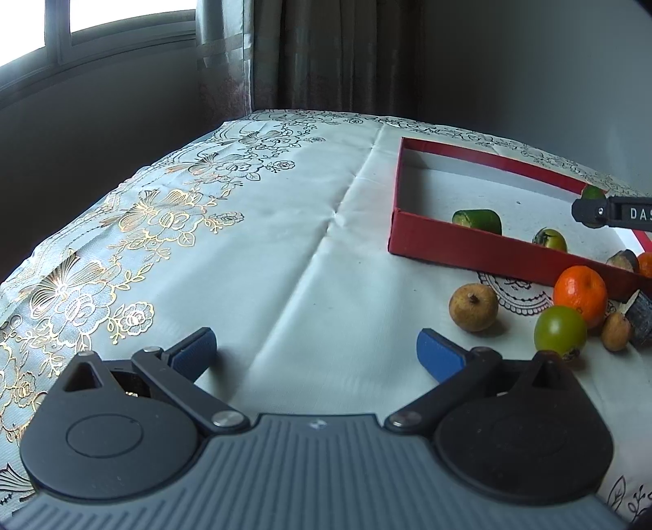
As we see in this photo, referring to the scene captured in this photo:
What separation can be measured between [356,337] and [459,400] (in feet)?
0.29

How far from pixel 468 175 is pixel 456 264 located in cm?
17.9

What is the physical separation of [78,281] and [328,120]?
46.3 centimetres

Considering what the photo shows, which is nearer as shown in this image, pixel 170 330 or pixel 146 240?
pixel 170 330

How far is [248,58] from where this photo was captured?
1.829 feet

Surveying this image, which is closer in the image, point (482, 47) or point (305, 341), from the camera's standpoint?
point (305, 341)

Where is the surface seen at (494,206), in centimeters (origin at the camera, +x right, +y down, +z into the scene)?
(17.6, -5.1, 26.4)

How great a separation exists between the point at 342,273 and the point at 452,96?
3.924 feet

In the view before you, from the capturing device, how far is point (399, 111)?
112.3cm

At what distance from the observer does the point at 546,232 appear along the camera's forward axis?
0.578 ft

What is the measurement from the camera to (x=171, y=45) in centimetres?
55.2

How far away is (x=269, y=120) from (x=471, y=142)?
1.178ft

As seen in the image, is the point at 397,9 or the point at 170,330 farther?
the point at 397,9

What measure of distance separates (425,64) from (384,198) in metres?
1.14

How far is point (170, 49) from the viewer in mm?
559

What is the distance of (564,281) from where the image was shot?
0.492 ft

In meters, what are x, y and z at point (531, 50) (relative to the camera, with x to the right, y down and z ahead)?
(0.783, -0.757, 0.698)

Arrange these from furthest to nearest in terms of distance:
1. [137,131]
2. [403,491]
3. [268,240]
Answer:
[137,131]
[268,240]
[403,491]

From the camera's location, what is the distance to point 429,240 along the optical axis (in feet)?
0.62

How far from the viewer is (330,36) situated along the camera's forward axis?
66.2 centimetres

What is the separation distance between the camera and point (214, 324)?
16.0 centimetres

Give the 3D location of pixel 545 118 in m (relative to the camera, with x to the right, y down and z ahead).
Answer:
(0.842, -0.515, 0.797)

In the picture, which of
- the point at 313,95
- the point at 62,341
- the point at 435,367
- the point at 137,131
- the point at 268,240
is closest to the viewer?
the point at 435,367
